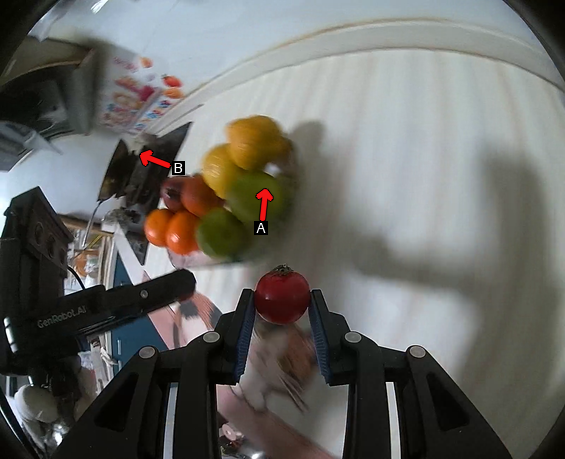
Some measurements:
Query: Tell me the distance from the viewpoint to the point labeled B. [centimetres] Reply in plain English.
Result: 59.3 centimeters, roughly.
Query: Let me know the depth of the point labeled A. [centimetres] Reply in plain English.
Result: Its depth is about 19.6 centimeters.
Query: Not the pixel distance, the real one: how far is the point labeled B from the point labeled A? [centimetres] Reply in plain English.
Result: About 65.0 centimeters, straight-line.
